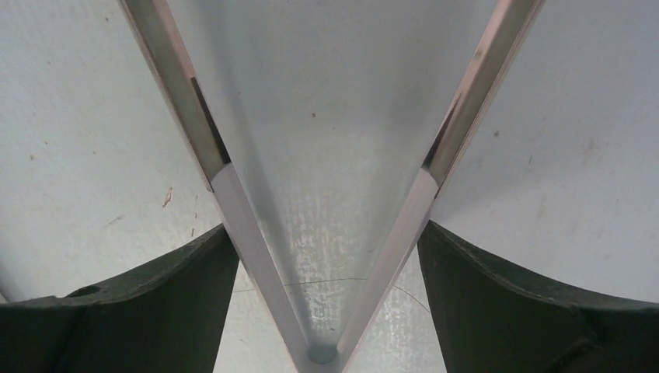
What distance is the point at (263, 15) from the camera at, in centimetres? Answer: It's 10.7 centimetres away.
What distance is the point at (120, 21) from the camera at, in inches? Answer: Close to 4.3 inches.
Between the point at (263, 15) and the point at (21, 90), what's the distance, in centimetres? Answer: Straight line: 9.3 centimetres.
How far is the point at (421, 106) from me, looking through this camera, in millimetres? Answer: Estimated at 123 millimetres.
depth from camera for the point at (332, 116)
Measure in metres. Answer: Depth: 0.125 metres.
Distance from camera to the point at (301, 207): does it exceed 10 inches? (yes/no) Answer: no
